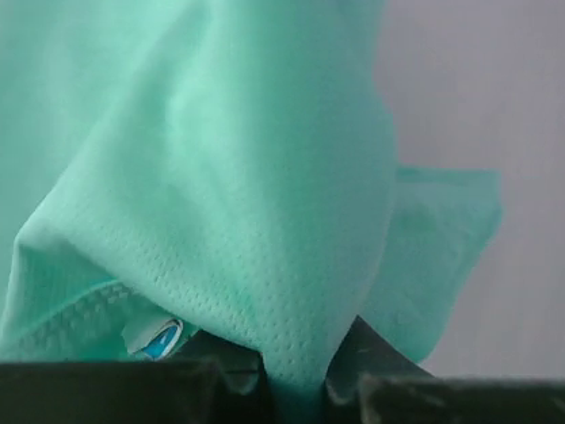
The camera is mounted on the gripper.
Comparing the spot at (518,272) and the spot at (224,305), the smaller distance from the camera belongs to the spot at (224,305).
Seen from the camera, the spot at (221,342) lies at a depth of 8.6 cm.
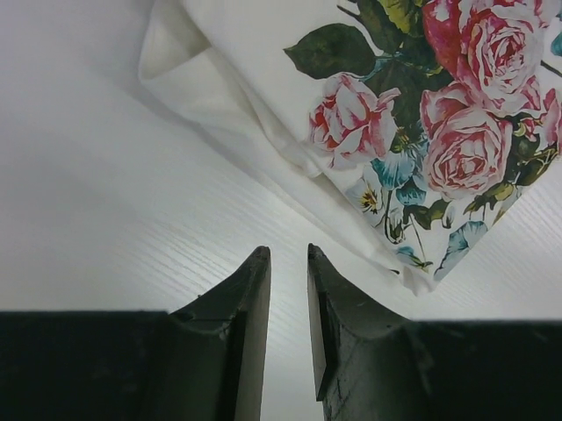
Seen from the camera, the spot at (205,199) lies at a depth of 21.4 cm.
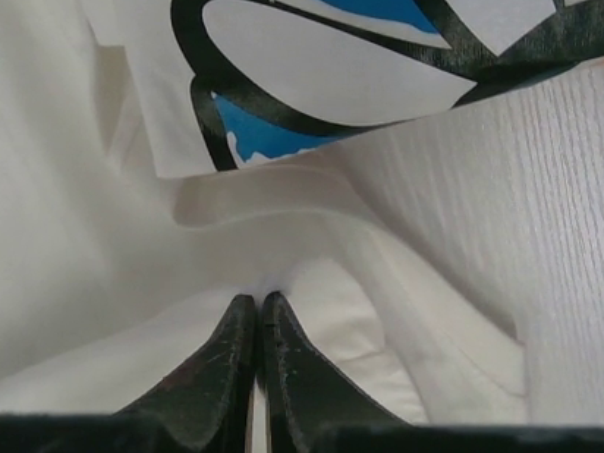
Seen from the camera, the spot at (535,327) lies at a depth of 22.2 cm.
